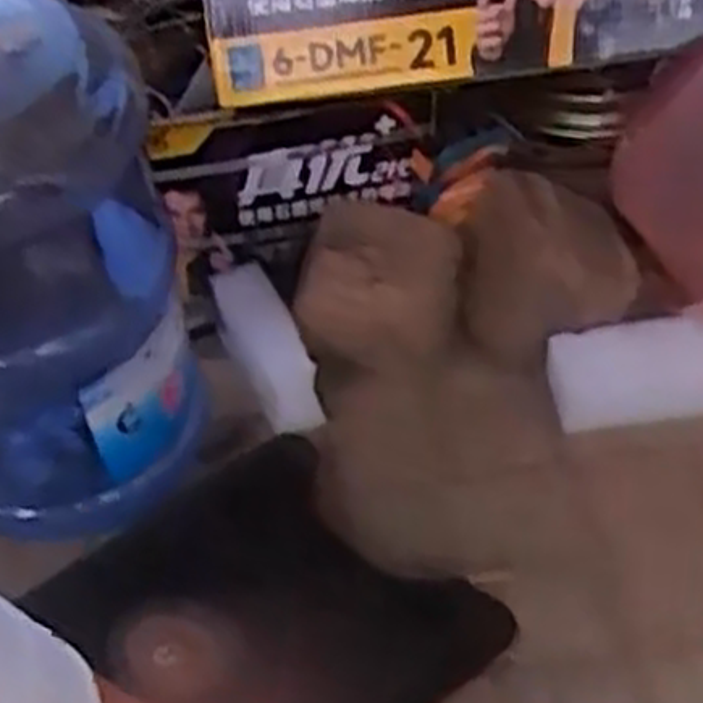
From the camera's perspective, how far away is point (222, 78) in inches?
38.24

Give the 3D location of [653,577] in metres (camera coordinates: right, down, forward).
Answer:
(0.231, 0.173, 0.942)

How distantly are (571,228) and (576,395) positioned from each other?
0.148 metres

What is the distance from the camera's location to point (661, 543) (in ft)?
3.160

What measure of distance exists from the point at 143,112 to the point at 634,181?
44.1cm

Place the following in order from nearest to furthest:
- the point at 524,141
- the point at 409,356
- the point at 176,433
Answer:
the point at 176,433
the point at 409,356
the point at 524,141

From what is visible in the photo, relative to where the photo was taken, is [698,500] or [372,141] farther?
[372,141]

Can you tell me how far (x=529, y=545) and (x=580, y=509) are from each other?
0.058 m

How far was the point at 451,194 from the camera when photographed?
1160mm

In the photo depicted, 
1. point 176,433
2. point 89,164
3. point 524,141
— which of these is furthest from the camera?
point 524,141

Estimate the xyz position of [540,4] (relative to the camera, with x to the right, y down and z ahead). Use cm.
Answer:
(13.9, -25.4, 95.3)

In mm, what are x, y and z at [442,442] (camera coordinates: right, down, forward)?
(78, 79, 1077)

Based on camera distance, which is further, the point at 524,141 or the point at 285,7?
the point at 524,141

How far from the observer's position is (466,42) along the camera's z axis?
96.6 cm

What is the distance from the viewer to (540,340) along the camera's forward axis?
3.585 feet

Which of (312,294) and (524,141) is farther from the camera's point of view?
(524,141)

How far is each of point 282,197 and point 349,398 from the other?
0.723 ft

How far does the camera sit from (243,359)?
111.6cm

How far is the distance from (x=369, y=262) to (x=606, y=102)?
13.12 inches

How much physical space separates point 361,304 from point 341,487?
158 millimetres

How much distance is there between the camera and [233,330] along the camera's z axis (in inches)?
44.79

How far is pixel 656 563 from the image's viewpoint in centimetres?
95.0

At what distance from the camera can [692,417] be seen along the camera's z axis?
106.0 cm
